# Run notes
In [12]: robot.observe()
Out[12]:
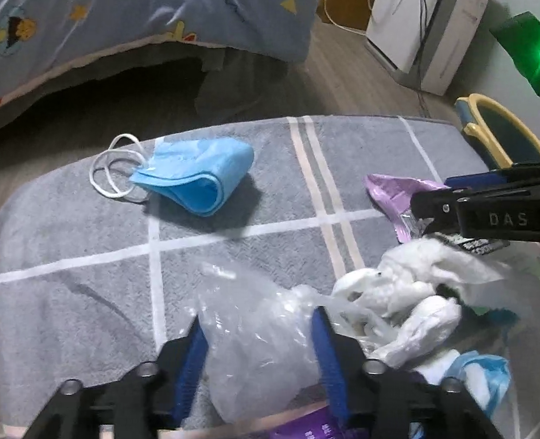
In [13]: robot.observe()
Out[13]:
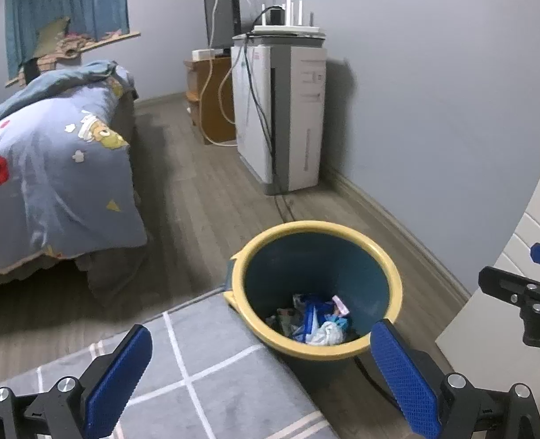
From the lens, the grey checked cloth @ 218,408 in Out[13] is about 26.3 centimetres away.
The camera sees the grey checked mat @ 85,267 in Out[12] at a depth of 15.0 centimetres.
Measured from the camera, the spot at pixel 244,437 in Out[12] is 10.8 centimetres away.
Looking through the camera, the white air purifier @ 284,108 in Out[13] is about 86.9 centimetres away.
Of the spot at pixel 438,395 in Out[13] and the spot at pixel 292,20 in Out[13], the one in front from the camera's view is the spot at pixel 438,395 in Out[13].
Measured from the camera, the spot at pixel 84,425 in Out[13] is 4.5 centimetres away.
